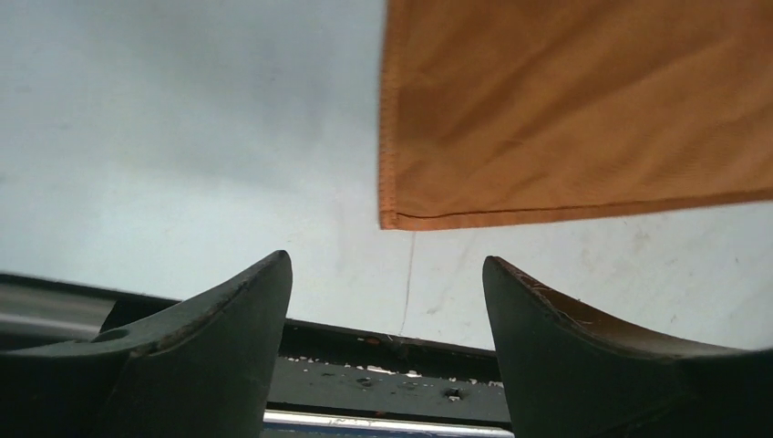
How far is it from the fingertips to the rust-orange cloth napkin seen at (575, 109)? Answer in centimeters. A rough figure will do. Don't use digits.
twelve centimetres
